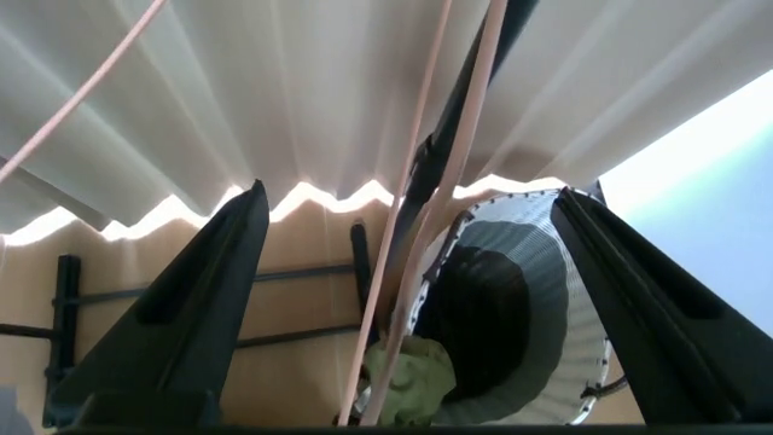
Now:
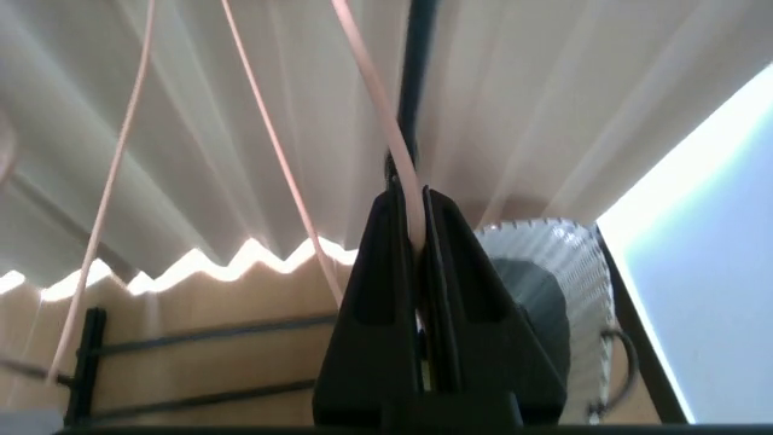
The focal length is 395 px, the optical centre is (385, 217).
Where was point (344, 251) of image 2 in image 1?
[336, 201]
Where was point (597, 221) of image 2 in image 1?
[598, 178]
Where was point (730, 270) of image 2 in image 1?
[734, 248]
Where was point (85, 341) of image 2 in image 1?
[60, 290]
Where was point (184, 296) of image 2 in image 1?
[163, 243]
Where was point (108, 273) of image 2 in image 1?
[76, 219]
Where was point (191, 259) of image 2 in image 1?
[168, 206]
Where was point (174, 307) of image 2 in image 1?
[154, 254]
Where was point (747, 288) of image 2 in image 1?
[748, 268]
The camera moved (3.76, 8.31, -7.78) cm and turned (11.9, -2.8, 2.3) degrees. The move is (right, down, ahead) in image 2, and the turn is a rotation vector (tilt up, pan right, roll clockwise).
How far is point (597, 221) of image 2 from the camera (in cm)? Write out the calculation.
Match in image 1: (598, 178)
Lens distortion: small
Corrected for the turn = (598, 178) rotated by (-11.9, 2.8, -2.3) degrees = (623, 251)
Shift in y = 251 − 221 = 30 px
Pixels from centre = 251 − 217 = 34 px
Depth = (focal length × move down − pixels from centre × move ahead) / shift = (395 × 8.31 − 34 × (-7.78)) / 30 = (3282.45 − (-264.52)) / 30 = 3546.97 / 30 = 118.2 cm
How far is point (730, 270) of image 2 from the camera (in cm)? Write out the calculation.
Match in image 1: (734, 248)
Lens distortion: small
Corrected for the turn = (734, 248) rotated by (-11.9, 2.8, -2.3) degrees = (787, 321)
Shift in x = 787 − 730 = 57 px
Pixels from centre = 787 − 385 = 402 px
Depth = (focal length × move right − pixels from centre × move ahead) / shift = (395 × 3.76 − 402 × (-7.78)) / 57 = (1485.2 − (-3127.56)) / 57 = 4612.76 / 57 = 80.9 cm
